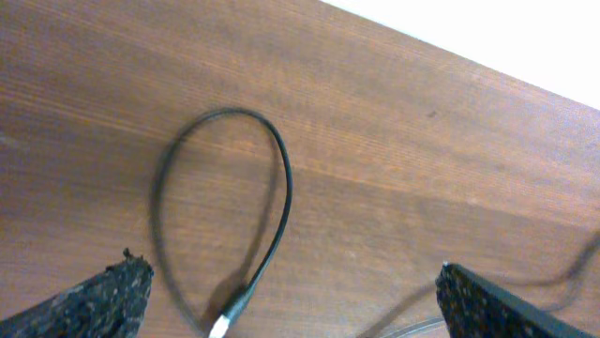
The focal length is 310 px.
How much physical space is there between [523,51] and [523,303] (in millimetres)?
304

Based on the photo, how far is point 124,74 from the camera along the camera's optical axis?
17.6 centimetres

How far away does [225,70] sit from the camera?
0.198 meters

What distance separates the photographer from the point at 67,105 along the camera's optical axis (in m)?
0.161

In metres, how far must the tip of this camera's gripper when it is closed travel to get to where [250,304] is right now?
0.082

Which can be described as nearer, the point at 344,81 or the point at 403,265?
the point at 403,265

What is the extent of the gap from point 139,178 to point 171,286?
0.193ft

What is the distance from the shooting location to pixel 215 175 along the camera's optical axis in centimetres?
17.6

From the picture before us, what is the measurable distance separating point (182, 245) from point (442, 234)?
0.574 ft

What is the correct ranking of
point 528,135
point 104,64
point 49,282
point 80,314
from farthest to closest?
point 528,135 > point 104,64 > point 49,282 > point 80,314

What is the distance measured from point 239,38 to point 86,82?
0.097 m

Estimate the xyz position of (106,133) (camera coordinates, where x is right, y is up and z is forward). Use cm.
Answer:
(-10.5, 1.9, 16.3)

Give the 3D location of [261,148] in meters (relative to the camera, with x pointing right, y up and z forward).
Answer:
(-0.025, 0.013, 0.191)

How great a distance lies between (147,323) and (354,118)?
6.92 inches

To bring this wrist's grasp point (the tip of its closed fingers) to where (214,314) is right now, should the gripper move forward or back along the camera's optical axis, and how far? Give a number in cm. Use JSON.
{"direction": "forward", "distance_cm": 6.0}

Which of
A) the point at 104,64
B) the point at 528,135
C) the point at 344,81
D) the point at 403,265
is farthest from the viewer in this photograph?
the point at 528,135

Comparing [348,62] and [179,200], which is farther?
[348,62]

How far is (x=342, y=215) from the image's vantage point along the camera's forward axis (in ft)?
0.643

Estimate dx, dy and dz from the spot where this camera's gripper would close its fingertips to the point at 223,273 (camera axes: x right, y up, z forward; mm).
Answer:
(-40, -22, 67)

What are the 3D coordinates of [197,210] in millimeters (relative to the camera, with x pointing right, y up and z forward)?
(-57, -23, 168)

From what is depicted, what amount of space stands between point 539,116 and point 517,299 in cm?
30.7

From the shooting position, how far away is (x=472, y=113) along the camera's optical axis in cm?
26.7

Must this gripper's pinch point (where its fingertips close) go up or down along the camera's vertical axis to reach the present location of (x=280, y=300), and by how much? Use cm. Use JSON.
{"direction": "down", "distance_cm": 3.9}

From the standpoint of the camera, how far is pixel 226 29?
20.8 cm

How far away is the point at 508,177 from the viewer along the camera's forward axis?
25.9 cm

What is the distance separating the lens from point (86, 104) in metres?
0.164

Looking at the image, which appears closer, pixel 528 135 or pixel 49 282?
pixel 49 282
